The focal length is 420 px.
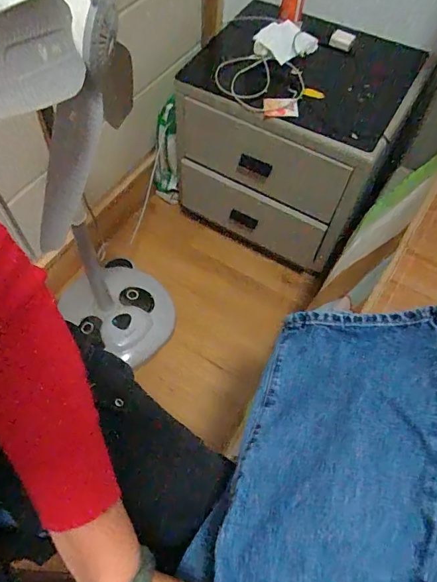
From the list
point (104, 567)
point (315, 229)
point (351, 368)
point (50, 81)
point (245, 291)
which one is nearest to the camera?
point (104, 567)

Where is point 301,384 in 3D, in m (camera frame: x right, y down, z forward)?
(0.092, 0.105, 0.466)

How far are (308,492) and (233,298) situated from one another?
0.824m

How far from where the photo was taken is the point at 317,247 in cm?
110.7

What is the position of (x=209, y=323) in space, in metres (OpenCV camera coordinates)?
(-0.024, 0.091, 1.133)

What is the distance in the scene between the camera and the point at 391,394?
41.5 centimetres

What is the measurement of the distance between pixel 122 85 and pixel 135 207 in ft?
2.152

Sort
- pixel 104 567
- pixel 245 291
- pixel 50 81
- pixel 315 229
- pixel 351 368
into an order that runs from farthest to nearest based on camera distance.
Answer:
pixel 245 291, pixel 315 229, pixel 351 368, pixel 50 81, pixel 104 567

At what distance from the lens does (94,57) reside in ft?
1.537

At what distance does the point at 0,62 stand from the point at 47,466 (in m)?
0.324

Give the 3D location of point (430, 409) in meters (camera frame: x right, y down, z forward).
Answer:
(0.196, 0.110, 0.390)

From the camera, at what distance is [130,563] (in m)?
0.286

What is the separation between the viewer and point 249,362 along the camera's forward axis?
1.057 meters

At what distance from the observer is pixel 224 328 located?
1124mm

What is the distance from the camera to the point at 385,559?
0.344m

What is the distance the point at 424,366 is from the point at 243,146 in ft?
2.309

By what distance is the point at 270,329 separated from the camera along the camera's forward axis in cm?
111.1

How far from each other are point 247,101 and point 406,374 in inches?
27.01

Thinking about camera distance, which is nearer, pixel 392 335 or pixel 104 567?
pixel 104 567

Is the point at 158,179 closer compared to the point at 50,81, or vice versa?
the point at 50,81

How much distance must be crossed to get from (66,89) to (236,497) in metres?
0.422

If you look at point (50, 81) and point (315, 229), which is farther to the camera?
point (315, 229)

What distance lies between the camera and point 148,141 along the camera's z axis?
1.178 metres
